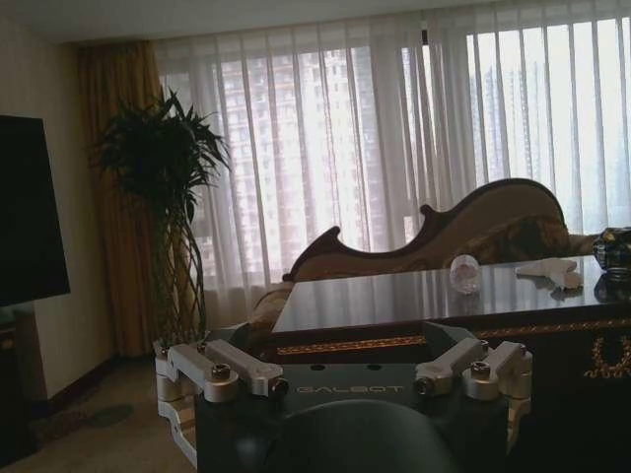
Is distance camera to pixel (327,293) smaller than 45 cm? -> no
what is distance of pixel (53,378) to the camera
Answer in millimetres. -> around 2248 mm
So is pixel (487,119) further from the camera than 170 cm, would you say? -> yes
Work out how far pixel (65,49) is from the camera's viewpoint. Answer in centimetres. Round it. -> around 260 cm
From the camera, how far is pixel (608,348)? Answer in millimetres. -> around 658 mm
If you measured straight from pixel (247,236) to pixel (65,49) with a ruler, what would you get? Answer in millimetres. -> around 1750 mm
